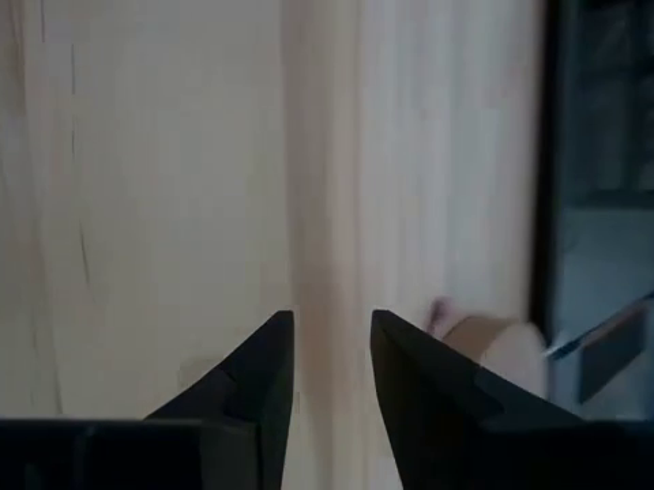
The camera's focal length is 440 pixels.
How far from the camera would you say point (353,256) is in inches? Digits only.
10.2

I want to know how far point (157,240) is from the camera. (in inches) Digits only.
7.0

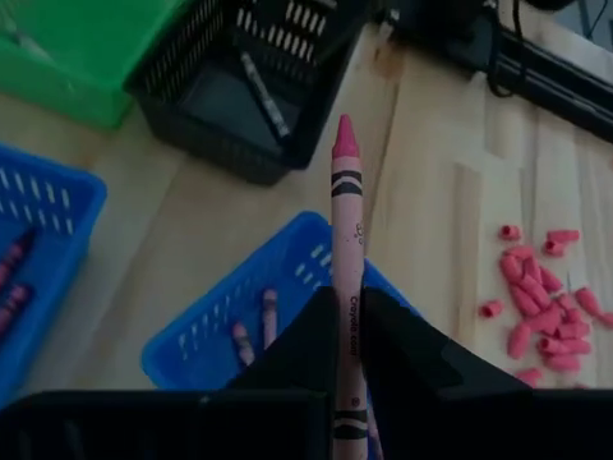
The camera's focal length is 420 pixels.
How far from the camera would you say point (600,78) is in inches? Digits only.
18.7

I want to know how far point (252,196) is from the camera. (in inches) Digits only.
11.1

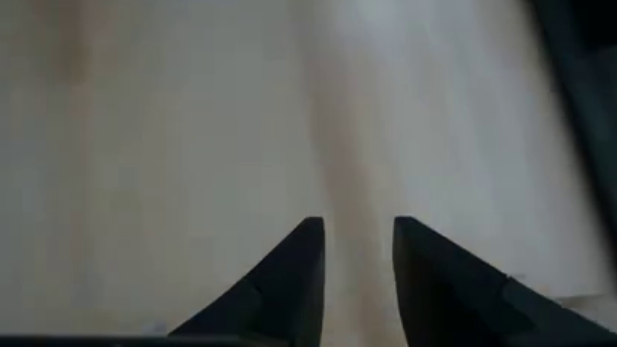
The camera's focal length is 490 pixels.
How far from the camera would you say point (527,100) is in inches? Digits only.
15.6

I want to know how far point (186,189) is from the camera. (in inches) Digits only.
8.2

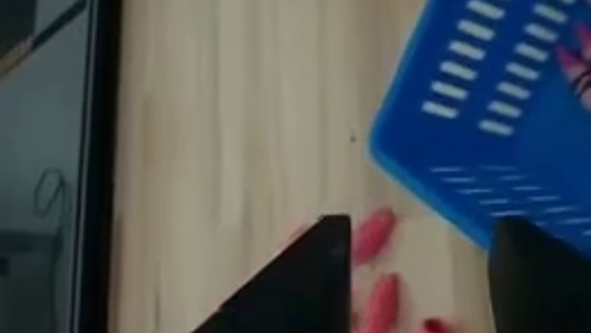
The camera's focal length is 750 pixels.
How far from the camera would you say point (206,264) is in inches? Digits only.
16.3

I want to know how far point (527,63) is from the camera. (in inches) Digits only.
9.6

